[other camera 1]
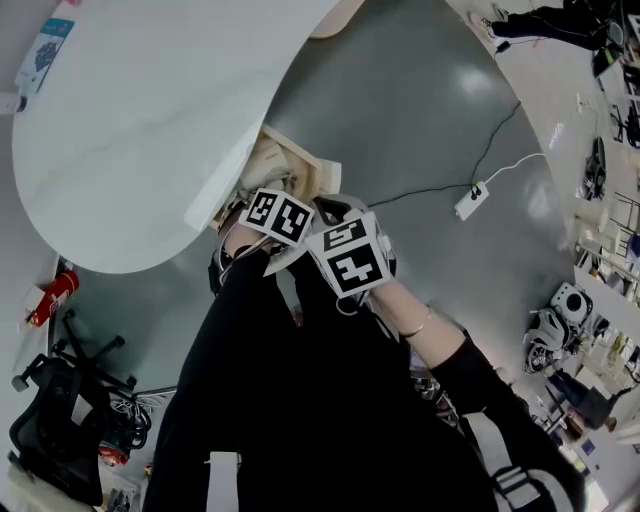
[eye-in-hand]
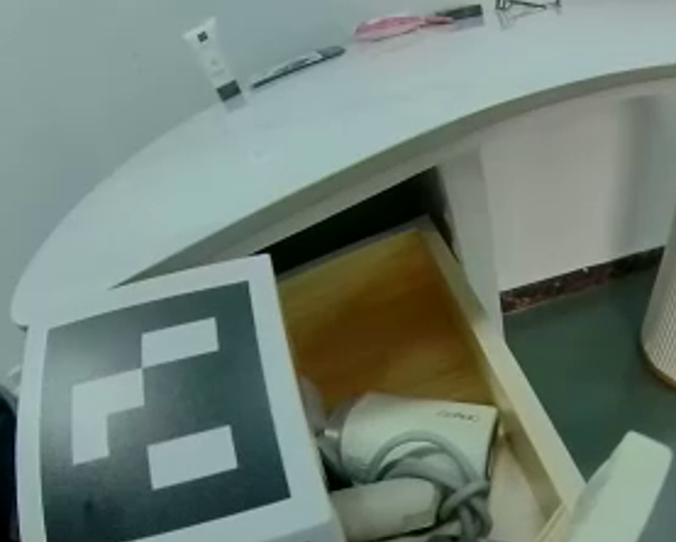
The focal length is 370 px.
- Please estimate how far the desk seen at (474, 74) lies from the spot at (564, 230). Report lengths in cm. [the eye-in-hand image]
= 75.8
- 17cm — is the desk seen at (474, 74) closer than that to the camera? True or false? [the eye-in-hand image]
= False
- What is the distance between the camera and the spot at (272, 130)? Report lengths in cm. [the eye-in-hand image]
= 26.7
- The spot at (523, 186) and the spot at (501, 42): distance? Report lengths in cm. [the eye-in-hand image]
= 53.1
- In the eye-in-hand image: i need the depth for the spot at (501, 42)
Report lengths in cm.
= 30.3
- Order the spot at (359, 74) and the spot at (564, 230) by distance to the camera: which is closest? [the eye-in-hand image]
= spot at (359, 74)
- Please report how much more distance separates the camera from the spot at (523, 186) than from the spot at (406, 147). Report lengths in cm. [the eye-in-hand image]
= 60.7
